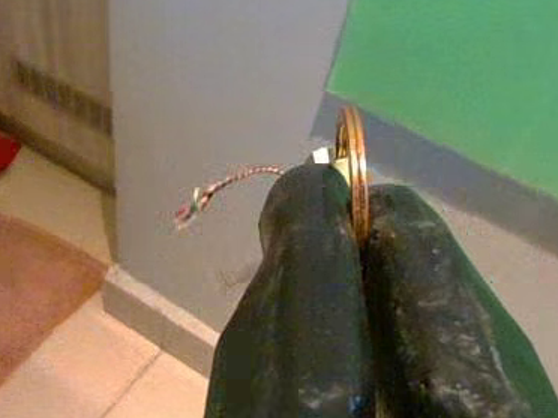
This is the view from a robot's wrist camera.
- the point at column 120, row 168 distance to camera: 0.78 m
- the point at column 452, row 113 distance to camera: 0.47 m
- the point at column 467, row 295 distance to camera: 0.06 m
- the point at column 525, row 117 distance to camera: 0.44 m
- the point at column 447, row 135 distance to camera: 0.48 m
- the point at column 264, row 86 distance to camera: 0.57 m
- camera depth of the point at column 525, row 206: 0.49 m
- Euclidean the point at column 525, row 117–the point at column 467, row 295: 0.42 m
